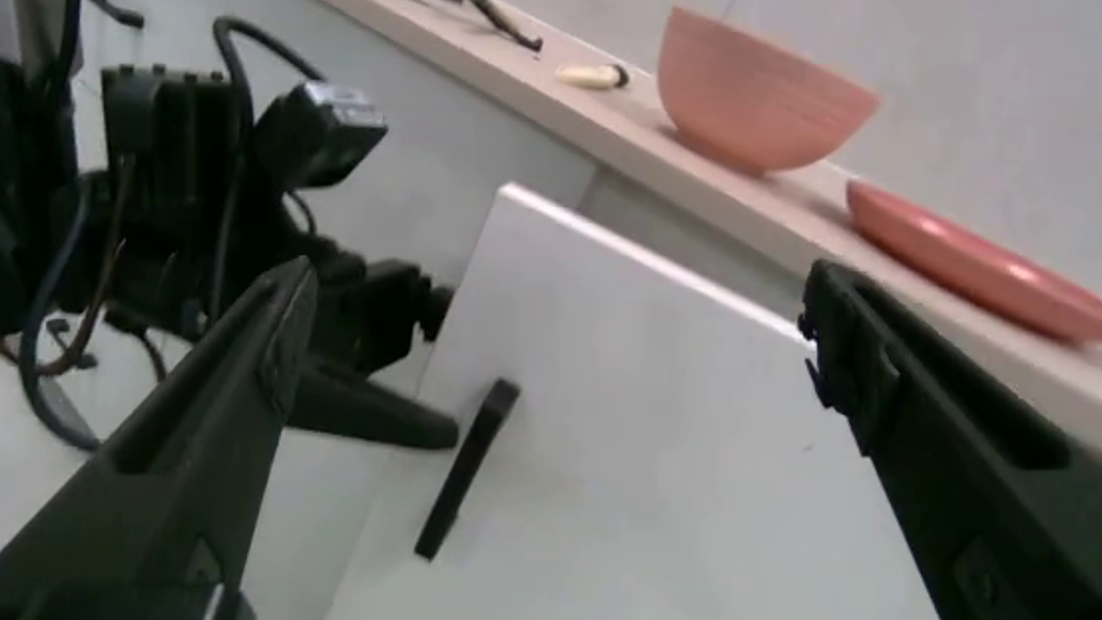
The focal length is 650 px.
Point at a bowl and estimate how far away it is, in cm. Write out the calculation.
Location: (766, 112)
Edge pixels: (661, 63), (839, 147)
Size in the image = √((839 − 661)² + (147 − 63)²) = 197 px
True size ≈ 11.8 cm
Depth = focal length × true size / size in the image = 650 × 11.8 / 197 = 38.9 cm
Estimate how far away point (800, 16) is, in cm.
82.9
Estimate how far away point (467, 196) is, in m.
0.43
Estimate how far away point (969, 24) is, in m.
0.72
